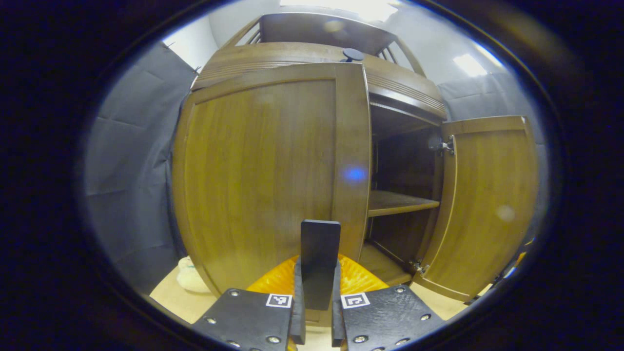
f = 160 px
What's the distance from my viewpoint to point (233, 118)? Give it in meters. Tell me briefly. Point (233, 118) sits about 0.149m away.
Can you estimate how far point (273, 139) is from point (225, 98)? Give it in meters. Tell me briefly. Best guess: 0.093m.
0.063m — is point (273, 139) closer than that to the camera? No.
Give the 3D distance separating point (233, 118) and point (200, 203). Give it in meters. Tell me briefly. It comes to 0.122m.
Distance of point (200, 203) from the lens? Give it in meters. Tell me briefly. Maybe 0.155m.
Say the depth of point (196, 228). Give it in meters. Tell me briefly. Point (196, 228) sits about 0.156m away.
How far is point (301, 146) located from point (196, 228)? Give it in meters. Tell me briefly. My estimate is 0.181m.
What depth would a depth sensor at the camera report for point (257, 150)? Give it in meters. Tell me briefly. Around 0.150m.
